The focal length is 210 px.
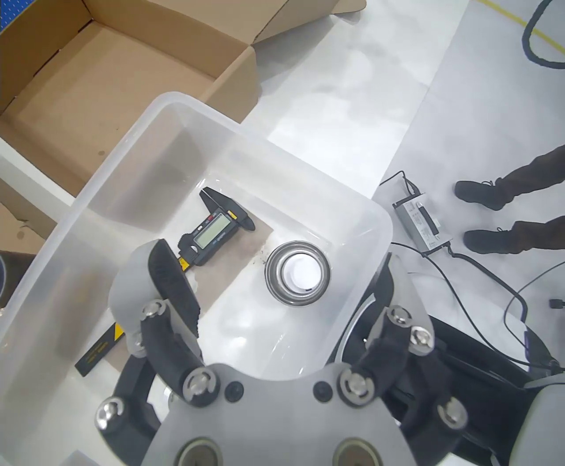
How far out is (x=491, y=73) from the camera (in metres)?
1.18

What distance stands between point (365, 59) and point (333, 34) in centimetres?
6.3

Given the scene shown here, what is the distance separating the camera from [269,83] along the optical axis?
0.27 metres

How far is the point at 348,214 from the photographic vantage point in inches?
6.80

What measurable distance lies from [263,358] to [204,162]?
21.9 centimetres

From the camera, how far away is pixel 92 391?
0.20 metres

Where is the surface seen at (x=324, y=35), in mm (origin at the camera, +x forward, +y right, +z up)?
(290, 67, 302)

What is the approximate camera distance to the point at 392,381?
0.07 meters

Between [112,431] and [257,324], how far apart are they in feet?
0.54

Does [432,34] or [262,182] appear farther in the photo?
[432,34]

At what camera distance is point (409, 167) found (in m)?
1.04

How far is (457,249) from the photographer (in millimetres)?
960

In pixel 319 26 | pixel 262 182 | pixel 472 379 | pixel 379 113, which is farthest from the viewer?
pixel 472 379

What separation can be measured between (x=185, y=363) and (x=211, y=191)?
0.20m

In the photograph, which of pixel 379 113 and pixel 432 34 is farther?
pixel 432 34

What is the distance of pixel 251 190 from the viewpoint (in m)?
0.24

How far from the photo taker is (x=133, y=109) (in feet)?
0.84

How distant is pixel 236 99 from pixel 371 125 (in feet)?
0.56

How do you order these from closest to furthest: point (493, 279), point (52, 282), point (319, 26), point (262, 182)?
point (52, 282) → point (262, 182) → point (319, 26) → point (493, 279)

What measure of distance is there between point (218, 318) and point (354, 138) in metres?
0.27

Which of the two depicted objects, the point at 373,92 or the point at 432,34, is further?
the point at 432,34

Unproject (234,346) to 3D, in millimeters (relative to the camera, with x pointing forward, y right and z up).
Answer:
(215, -45, -106)

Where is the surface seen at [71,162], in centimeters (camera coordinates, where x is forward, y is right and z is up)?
(24.2, -25.3, 9.7)
